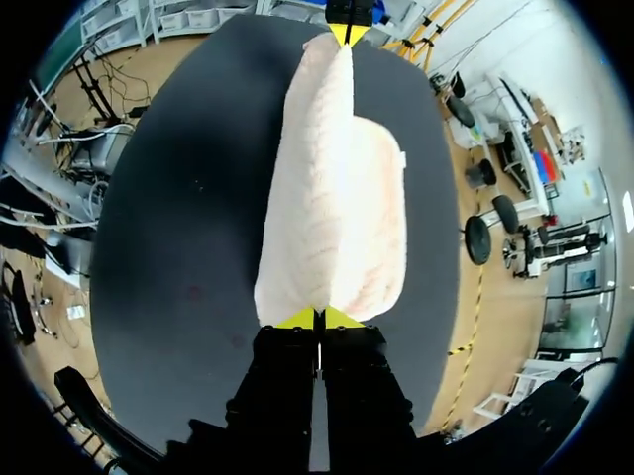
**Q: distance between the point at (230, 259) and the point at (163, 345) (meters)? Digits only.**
0.172

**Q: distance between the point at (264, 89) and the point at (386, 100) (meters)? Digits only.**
0.274

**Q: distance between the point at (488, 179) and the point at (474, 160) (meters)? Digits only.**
0.406

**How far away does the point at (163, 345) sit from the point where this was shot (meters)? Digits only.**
0.201

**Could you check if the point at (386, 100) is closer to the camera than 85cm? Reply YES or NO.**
YES

